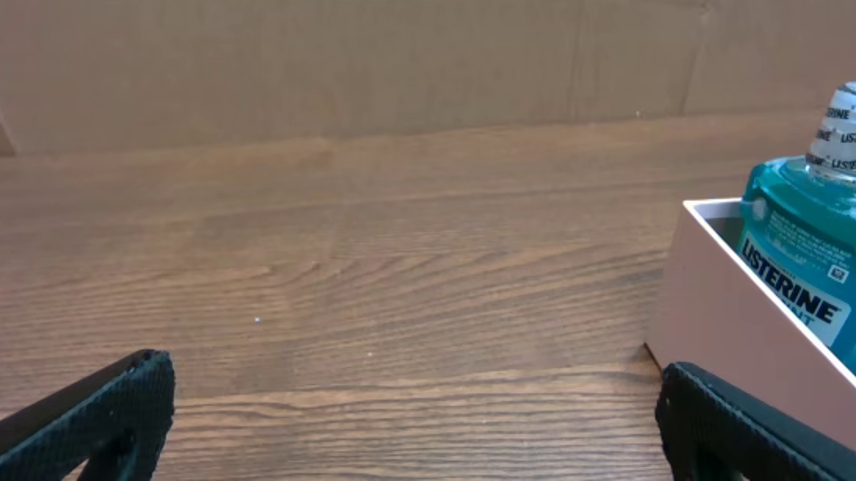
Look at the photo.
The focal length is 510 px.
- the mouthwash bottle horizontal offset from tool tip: right: 166 mm
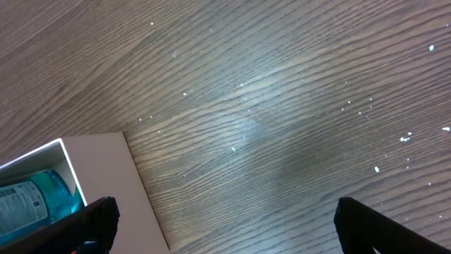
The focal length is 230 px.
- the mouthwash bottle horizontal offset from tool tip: left: 255 mm
